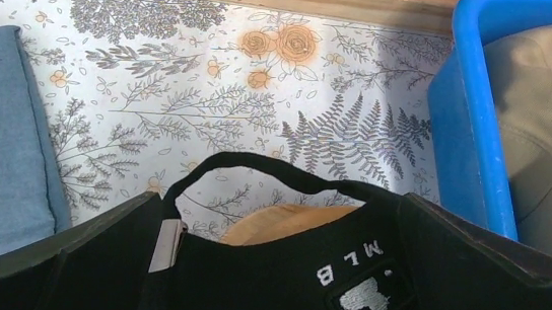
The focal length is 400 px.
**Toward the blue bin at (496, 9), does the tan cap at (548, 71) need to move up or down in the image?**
up

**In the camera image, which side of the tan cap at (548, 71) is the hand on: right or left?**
left

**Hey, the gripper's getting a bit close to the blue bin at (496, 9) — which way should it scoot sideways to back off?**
left

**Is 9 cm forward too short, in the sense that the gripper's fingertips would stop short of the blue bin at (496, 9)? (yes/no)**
yes

